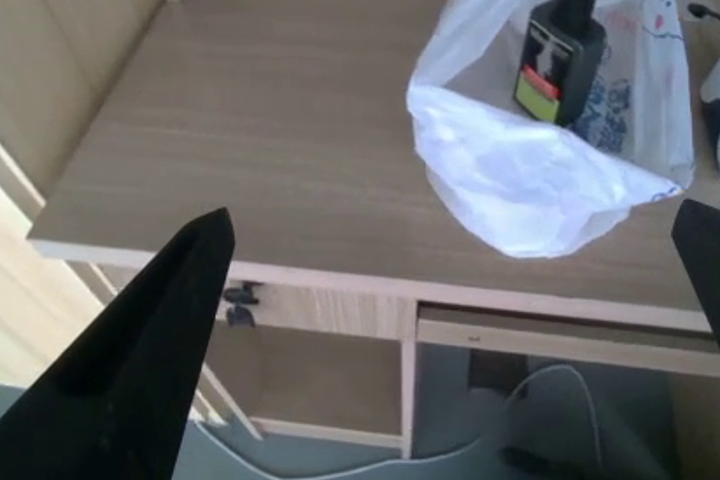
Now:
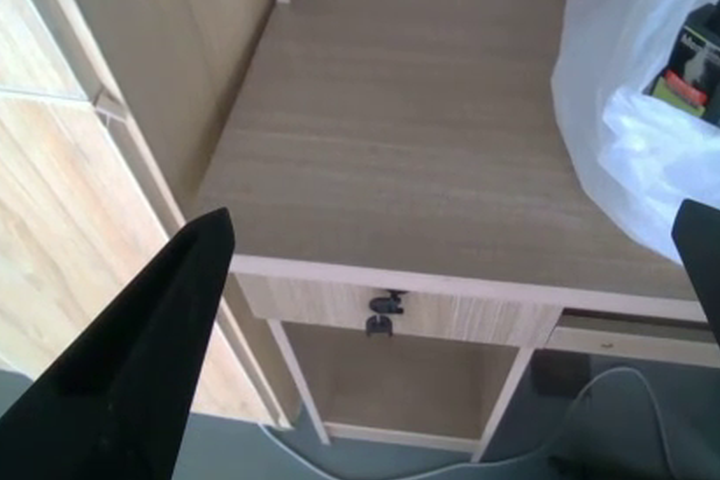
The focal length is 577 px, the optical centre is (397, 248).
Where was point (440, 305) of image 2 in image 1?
[300, 297]
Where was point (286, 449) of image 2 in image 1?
[220, 445]
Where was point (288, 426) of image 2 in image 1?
[221, 422]
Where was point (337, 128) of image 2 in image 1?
[203, 122]
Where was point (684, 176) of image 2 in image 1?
[498, 167]
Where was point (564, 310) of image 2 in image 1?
[419, 303]
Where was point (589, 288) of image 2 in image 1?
[424, 278]
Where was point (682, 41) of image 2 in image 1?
[531, 35]
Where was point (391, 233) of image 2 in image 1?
[237, 224]
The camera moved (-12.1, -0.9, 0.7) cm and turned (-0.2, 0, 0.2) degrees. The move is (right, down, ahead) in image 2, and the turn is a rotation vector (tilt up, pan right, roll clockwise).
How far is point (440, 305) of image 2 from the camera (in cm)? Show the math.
Same point in image 1: (300, 297)
Lens distortion: small
Without the rotation = (300, 297) rotated by (0.2, 0, -0.2) degrees = (300, 295)
Disparity in x = 300 - 440 = -140 px
Pixels from centre = 300 - 397 = -97 px
Depth = (focal length · move right - pixels from centre · move ahead) / disparity = (577 · (-12.1) - (-97) · 0.7) / (-140) = (-6981.7 - (-67.9)) / (-140) = -6913.8 / (-140) = 49.4 cm
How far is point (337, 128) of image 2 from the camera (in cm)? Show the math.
Same point in image 1: (203, 122)
Lens distortion: small
Without the rotation = (203, 122) rotated by (0.2, 0, -0.2) degrees = (202, 121)
Disparity in x = 202 - 337 = -135 px
Pixels from centre = 202 - 397 = -195 px
Depth = (focal length · move right - pixels from centre · move ahead) / disparity = (577 · (-12.1) - (-195) · 0.7) / (-135) = (-6981.7 - (-136.5)) / (-135) = -6845.2 / (-135) = 50.7 cm
